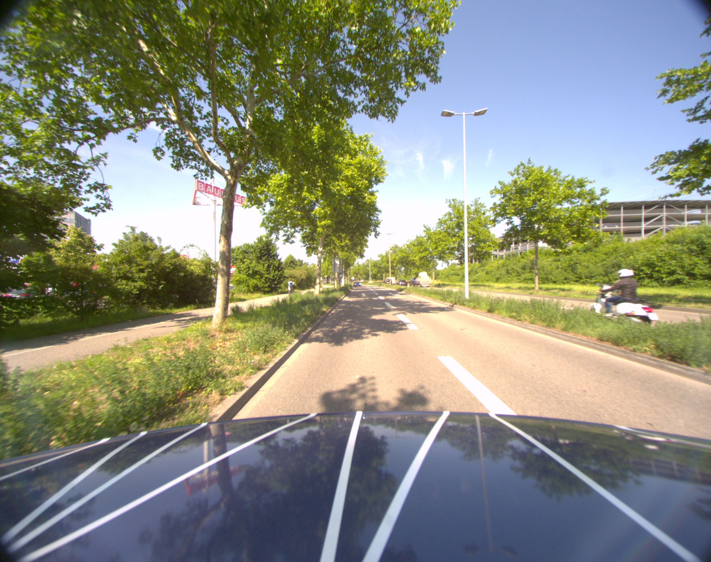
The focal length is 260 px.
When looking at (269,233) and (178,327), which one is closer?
(178,327)

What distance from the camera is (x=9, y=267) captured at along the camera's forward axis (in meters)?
8.37

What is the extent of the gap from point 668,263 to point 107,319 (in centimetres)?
3813

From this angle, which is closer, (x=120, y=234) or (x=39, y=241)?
(x=39, y=241)

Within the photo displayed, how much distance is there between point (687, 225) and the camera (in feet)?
79.0

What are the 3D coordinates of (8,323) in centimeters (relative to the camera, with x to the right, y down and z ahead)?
(-953, 118, 727)

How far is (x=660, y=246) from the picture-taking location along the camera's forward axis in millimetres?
24220

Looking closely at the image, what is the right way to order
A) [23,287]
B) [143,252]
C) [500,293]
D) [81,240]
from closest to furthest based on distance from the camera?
[23,287], [143,252], [81,240], [500,293]

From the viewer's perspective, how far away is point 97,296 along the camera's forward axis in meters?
10.5

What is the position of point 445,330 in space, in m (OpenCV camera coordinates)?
(2.80, 1.53, 7.88)

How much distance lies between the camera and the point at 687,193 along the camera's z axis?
339 inches

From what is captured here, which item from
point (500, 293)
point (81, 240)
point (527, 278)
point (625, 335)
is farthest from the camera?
point (527, 278)

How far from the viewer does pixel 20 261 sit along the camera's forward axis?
24.8 ft

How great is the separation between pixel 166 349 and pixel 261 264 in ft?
78.4

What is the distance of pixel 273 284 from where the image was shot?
2870 centimetres

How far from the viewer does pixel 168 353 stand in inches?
219

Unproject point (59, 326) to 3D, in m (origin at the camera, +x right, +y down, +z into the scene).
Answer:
(-9.95, 1.52, 8.87)

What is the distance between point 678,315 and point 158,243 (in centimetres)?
2089

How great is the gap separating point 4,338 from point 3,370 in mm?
3187

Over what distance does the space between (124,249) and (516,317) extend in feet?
57.5

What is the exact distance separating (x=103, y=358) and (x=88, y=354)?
2.47ft

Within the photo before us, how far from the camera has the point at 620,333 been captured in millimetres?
5485

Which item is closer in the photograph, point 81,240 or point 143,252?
point 143,252
